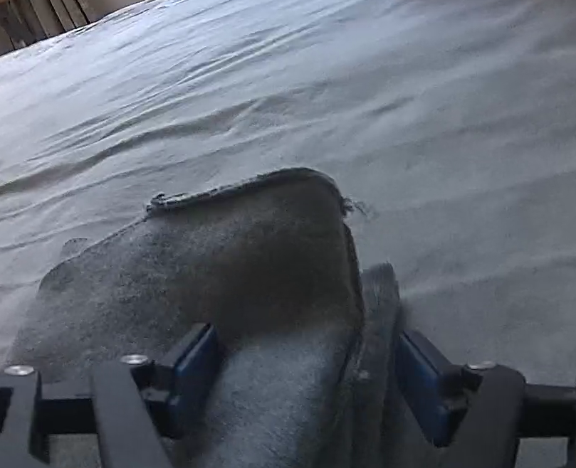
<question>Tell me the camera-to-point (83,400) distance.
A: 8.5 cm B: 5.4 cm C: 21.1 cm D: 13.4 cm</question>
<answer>A</answer>
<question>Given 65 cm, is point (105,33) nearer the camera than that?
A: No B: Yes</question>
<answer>A</answer>
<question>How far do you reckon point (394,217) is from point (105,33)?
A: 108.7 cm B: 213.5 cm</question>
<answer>A</answer>
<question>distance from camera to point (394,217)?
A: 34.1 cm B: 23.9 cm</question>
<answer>B</answer>
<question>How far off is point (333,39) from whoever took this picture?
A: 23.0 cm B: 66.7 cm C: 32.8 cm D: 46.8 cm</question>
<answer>D</answer>
